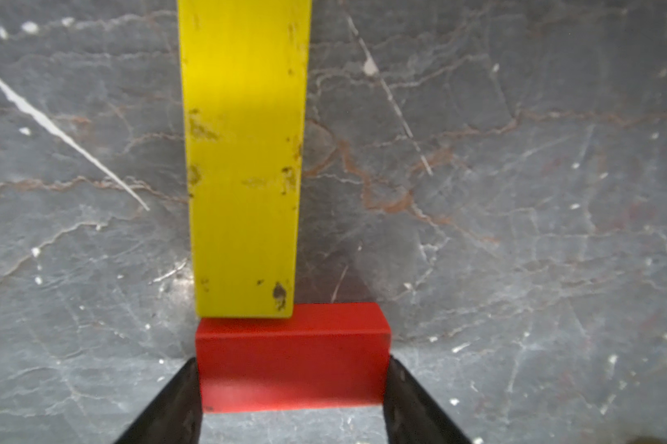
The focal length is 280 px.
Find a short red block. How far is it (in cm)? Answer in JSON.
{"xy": [292, 358], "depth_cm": 8.2}
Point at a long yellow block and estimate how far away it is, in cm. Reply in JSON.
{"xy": [244, 138], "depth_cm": 6.4}
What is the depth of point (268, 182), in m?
0.067
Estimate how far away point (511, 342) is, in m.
0.105
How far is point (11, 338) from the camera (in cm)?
9.3
